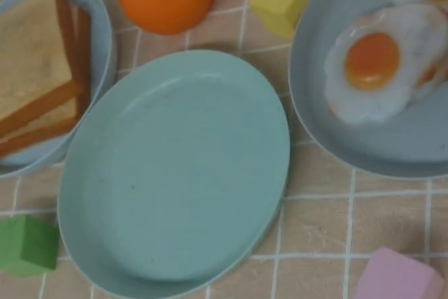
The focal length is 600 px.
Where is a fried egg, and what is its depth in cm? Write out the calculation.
Pixel: (385, 54)
Edge pixels: (331, 110), (437, 8)
Apparent size = sqrt((437 - 331)**2 + (110 - 8)**2) = 147 px
Physical size ~ 8.8 cm
Distance from the camera = focal length * physical size / apparent size = 600 * 8.8 / 147 = 35.9 cm
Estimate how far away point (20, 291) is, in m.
0.466
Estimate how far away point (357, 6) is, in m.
0.412
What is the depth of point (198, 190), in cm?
42.6
